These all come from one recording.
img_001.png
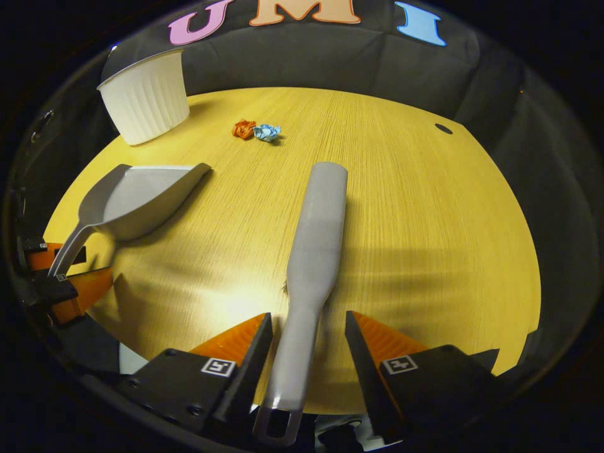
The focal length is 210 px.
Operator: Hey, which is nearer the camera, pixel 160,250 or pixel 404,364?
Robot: pixel 404,364
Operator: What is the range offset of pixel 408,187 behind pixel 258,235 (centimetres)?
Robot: 4.4
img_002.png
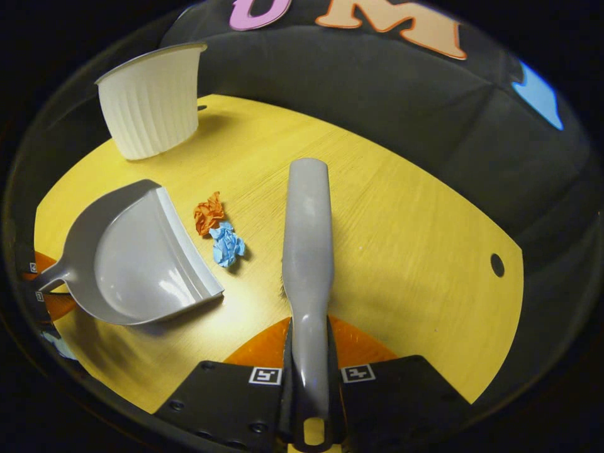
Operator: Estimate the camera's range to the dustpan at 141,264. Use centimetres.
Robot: 16.5
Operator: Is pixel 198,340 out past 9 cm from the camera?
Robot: Yes.
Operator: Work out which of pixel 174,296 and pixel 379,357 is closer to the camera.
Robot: pixel 379,357
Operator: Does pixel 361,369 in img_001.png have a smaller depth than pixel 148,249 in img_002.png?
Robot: Yes.
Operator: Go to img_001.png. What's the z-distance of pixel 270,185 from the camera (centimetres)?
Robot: 24.3
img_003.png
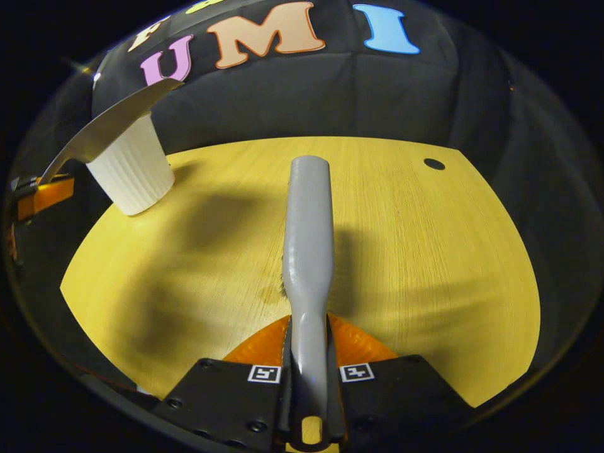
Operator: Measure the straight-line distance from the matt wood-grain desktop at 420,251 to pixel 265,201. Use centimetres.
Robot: 22.0
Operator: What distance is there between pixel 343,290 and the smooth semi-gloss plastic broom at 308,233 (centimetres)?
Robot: 10.1
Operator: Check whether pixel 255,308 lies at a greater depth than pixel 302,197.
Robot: Yes.
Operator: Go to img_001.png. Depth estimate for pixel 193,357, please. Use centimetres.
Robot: 7.0
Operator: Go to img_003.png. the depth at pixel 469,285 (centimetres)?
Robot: 16.3
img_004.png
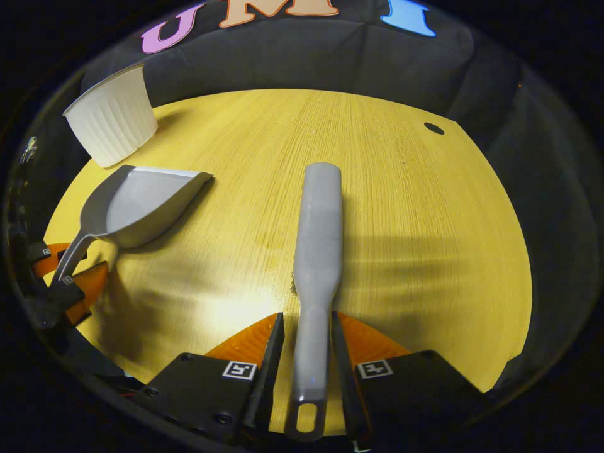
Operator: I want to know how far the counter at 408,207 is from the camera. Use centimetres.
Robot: 20.8
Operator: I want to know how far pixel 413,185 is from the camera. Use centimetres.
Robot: 22.8
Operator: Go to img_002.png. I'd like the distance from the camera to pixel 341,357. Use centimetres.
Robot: 7.7
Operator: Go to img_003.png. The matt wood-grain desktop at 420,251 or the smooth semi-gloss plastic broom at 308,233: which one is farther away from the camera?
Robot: matt wood-grain desktop
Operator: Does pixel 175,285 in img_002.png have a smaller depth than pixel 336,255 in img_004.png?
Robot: No.
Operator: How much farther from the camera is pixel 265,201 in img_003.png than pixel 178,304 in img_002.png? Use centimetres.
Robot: 13.7
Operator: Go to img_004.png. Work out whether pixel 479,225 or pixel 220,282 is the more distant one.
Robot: pixel 479,225
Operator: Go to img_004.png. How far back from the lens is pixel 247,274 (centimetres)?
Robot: 16.8
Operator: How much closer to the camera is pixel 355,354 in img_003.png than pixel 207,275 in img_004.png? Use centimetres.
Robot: 8.6
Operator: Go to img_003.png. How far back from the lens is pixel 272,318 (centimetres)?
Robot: 16.8
